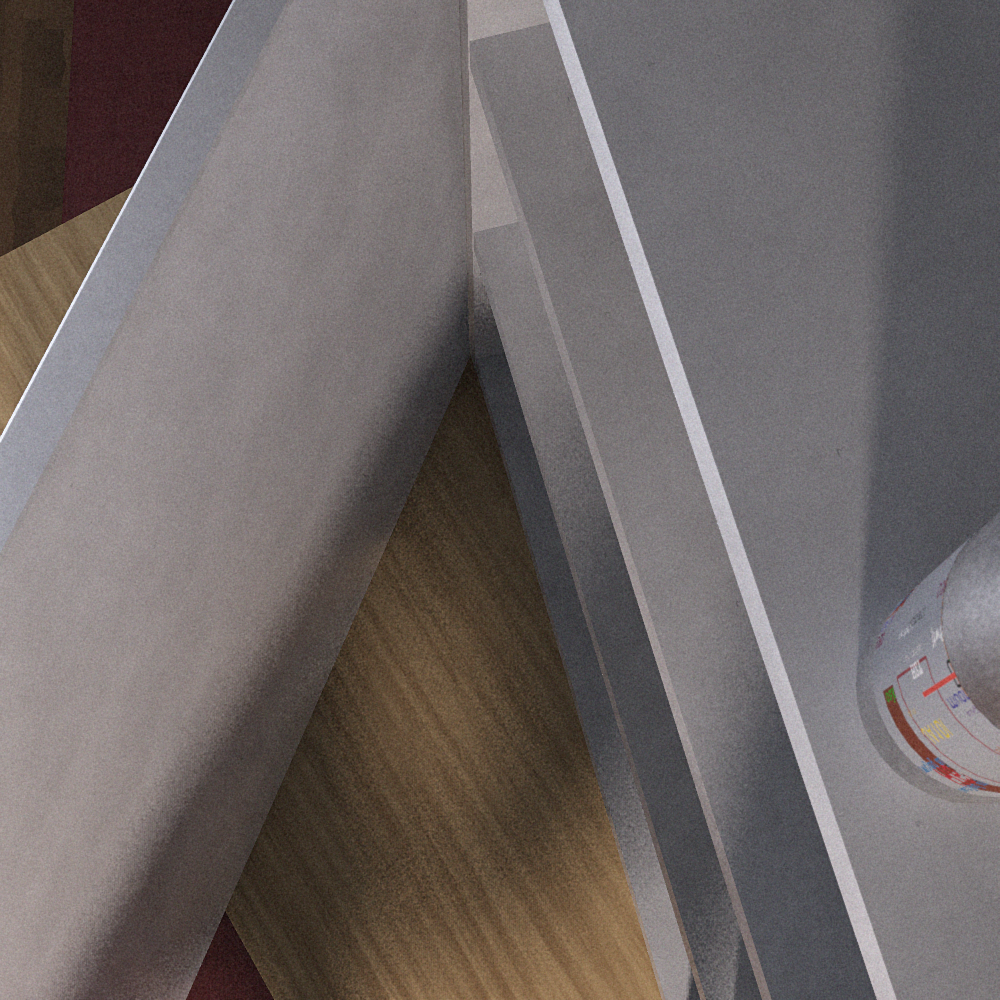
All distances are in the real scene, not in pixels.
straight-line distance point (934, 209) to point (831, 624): 10.6 centimeters
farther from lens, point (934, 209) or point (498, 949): point (498, 949)
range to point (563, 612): 79.0 centimeters
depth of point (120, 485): 39.2 centimeters
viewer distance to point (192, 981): 74.5 centimeters
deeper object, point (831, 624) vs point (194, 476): point (194, 476)
